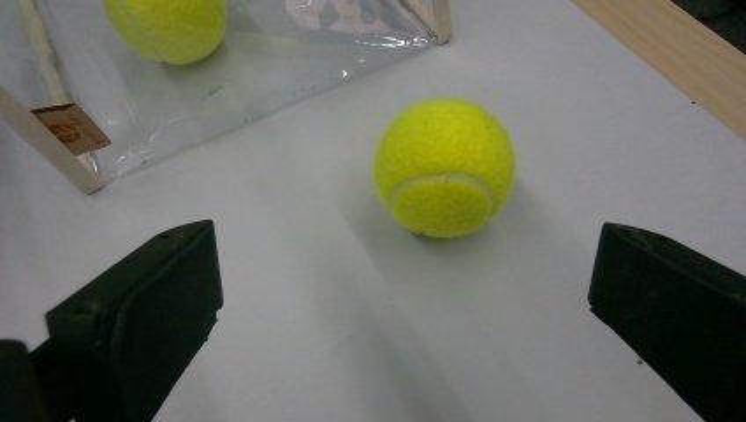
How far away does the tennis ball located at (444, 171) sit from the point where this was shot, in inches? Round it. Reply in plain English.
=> The z-distance from the camera to the tennis ball located at (444, 171) is 6in.
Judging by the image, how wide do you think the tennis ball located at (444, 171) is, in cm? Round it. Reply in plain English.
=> The true width of the tennis ball located at (444, 171) is 6cm.
